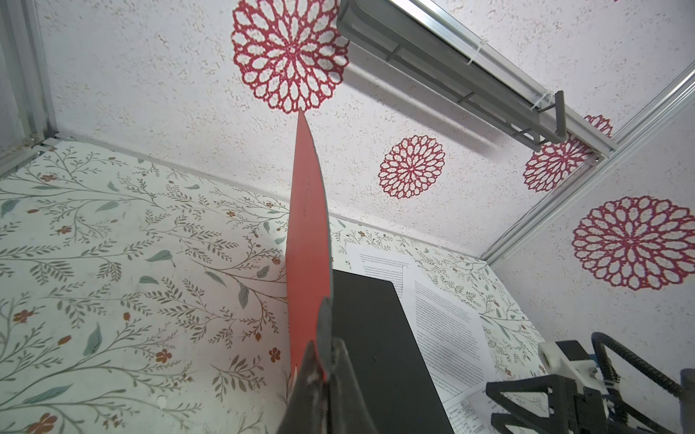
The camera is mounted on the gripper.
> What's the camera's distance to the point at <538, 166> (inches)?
25.8 inches
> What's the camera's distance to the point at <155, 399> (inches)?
9.6 inches
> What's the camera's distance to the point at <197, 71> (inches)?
17.1 inches
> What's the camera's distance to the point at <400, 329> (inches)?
16.7 inches
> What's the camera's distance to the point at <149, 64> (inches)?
16.5 inches
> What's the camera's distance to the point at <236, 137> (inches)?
20.3 inches
